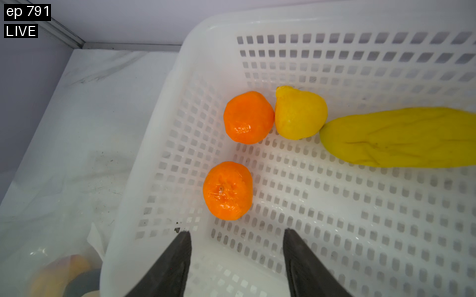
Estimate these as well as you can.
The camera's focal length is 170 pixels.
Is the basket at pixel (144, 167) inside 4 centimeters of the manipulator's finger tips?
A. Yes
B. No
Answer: B. No
